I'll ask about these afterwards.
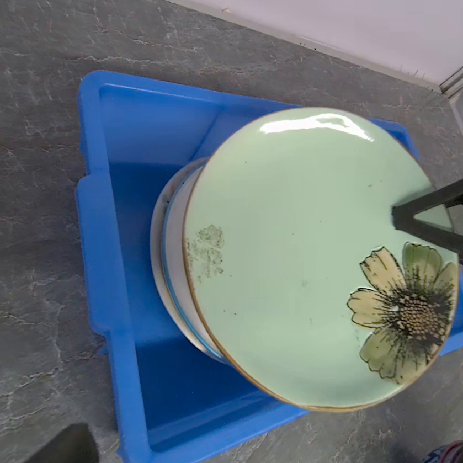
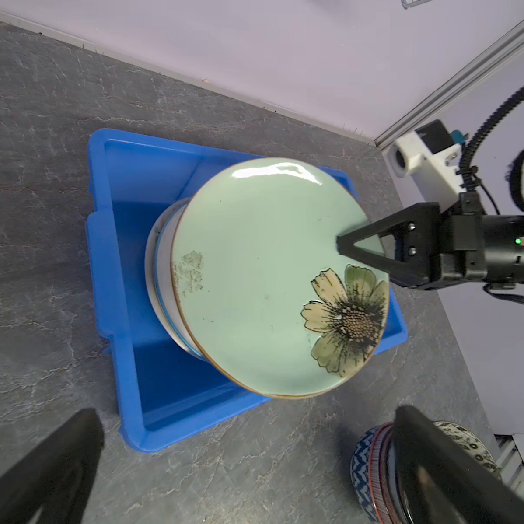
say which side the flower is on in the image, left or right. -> right
